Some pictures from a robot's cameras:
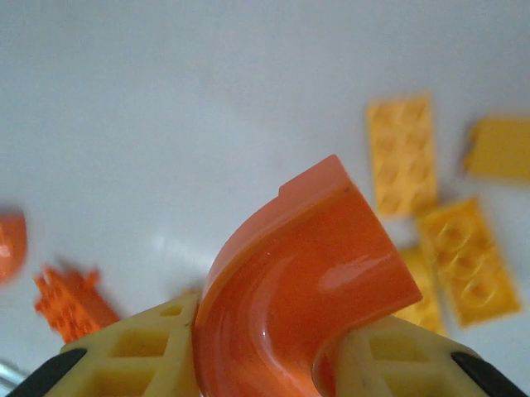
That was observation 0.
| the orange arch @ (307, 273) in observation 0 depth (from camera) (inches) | 2.7 |
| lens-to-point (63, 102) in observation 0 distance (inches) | 8.9 |
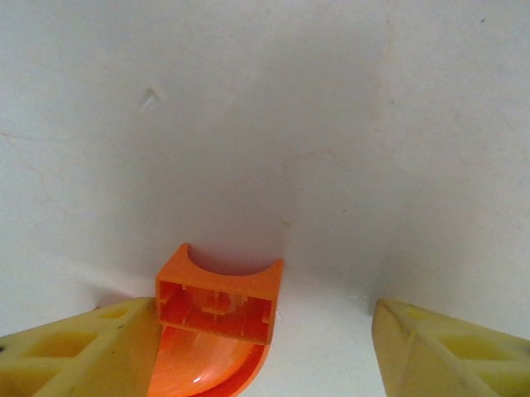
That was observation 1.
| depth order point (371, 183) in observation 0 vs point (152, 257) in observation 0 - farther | point (152, 257) in observation 0 |
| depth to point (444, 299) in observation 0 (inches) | 7.2 |
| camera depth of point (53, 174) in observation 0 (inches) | 9.4 |
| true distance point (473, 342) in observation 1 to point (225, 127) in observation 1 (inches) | 3.0 |
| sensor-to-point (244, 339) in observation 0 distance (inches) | 2.9 |
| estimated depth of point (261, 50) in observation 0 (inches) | 7.5 |
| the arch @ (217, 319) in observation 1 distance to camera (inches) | 3.5 |
